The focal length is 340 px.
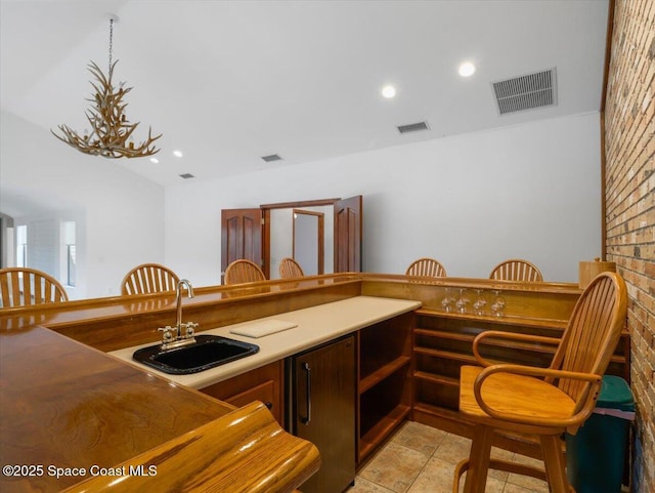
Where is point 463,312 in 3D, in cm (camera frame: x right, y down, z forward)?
(97, 47, 242)

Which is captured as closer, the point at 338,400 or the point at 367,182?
the point at 338,400

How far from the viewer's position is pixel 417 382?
2568 mm

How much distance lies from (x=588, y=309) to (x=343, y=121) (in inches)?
140

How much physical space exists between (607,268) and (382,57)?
101 inches

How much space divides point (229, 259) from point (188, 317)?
15.9ft

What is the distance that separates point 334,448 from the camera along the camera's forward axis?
1660 mm

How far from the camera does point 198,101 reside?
4.45 metres

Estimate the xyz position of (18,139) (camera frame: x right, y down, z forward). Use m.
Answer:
(-5.15, -1.78, 5.64)

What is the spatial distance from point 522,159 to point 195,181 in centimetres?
605

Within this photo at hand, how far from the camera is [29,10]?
3.36 metres

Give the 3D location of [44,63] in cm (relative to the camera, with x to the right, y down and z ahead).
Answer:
(-359, -233, 429)

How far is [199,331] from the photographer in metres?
1.71

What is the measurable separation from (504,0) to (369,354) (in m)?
2.85

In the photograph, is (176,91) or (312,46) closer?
(312,46)

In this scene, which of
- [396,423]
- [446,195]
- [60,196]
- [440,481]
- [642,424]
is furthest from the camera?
[60,196]

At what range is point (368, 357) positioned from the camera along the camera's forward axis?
2586 millimetres

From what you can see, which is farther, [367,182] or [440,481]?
[367,182]

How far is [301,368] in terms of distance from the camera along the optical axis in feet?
4.90

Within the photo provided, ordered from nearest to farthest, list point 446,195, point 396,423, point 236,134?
point 396,423, point 446,195, point 236,134

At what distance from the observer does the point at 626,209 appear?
6.27ft

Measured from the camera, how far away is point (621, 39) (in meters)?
1.95

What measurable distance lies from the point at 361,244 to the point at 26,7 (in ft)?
14.4
